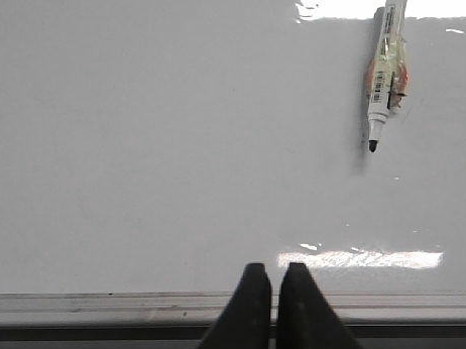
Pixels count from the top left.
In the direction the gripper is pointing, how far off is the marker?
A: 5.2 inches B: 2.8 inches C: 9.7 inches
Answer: C
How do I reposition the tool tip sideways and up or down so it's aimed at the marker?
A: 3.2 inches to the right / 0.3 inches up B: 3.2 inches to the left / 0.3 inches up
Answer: A
